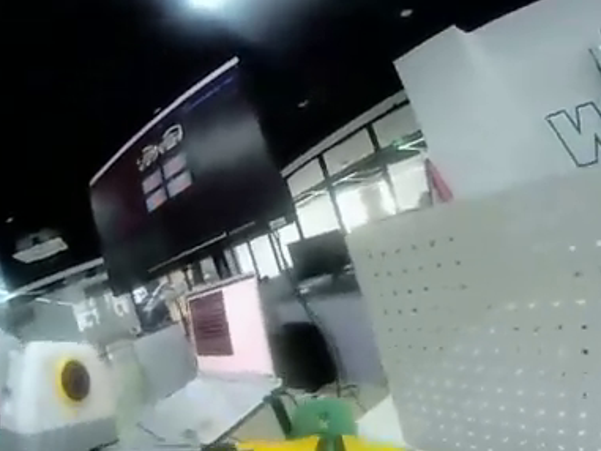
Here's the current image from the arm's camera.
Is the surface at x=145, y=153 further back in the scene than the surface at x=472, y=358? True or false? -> true
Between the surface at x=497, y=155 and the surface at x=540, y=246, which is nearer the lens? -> Should be the surface at x=540, y=246.
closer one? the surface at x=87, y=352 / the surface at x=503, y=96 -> Pretty sure it's the surface at x=87, y=352.
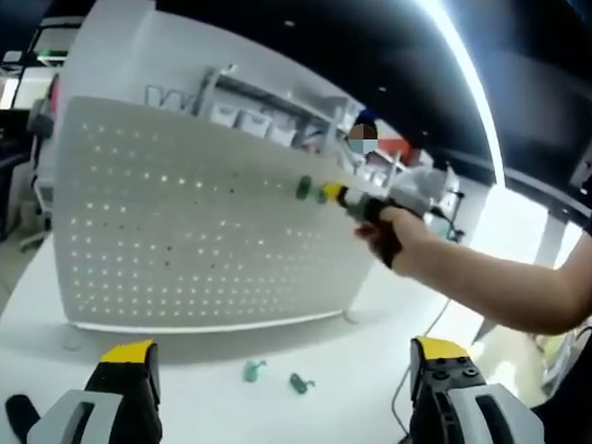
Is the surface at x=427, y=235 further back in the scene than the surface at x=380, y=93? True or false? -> false
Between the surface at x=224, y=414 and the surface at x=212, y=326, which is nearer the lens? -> Should be the surface at x=224, y=414.
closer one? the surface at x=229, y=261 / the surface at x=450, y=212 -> Pretty sure it's the surface at x=229, y=261.
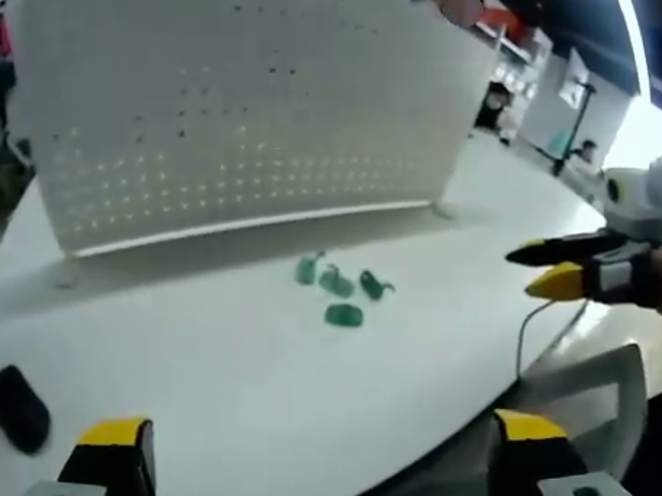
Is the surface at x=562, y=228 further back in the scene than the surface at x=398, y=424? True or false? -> true
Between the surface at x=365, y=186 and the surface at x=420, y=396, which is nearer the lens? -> Should be the surface at x=420, y=396.
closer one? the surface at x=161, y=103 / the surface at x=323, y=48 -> Pretty sure it's the surface at x=161, y=103.
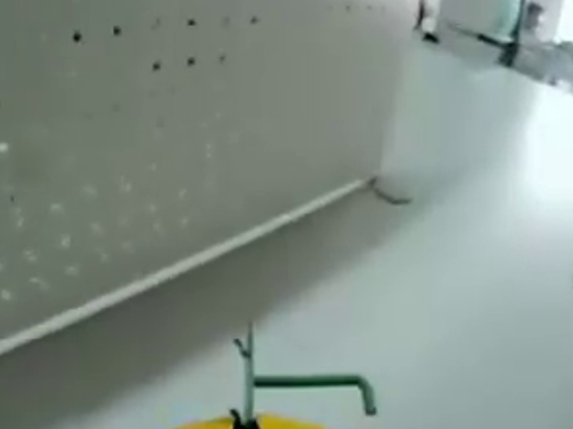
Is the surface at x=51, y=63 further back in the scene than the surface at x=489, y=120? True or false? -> false
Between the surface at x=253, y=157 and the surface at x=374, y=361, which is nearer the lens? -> Should be the surface at x=374, y=361.
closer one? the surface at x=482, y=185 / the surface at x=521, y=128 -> Pretty sure it's the surface at x=482, y=185.
